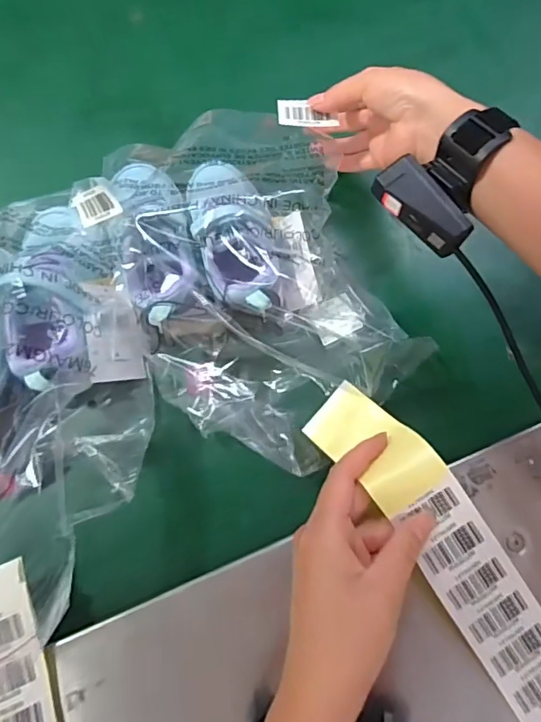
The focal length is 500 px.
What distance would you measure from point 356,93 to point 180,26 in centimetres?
28.7

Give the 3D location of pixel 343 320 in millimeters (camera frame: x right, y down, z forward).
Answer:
(65, -38, 425)

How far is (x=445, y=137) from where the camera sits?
30.0cm

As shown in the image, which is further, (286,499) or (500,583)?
(286,499)

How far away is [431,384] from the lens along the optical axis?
0.428 metres

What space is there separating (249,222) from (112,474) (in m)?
0.201

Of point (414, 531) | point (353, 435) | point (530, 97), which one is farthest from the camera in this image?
point (530, 97)

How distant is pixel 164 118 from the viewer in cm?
50.5

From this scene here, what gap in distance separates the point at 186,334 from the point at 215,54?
335 mm

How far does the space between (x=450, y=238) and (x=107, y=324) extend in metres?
0.267

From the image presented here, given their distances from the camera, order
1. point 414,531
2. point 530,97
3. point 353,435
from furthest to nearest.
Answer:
point 530,97 > point 353,435 > point 414,531

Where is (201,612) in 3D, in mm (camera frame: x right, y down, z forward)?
(-70, 272, 647)

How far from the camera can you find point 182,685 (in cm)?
62.4

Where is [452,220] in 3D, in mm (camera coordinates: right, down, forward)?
(118, -91, 301)

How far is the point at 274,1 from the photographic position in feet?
1.745

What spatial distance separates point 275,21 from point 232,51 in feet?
0.229

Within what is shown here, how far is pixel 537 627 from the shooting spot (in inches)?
13.31

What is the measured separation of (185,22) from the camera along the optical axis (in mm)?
517

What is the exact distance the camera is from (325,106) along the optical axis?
1.240 feet

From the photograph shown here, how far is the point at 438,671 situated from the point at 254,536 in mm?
222

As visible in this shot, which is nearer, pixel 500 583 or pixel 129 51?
pixel 500 583

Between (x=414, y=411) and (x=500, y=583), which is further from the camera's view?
(x=414, y=411)

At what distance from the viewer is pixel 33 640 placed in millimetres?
370
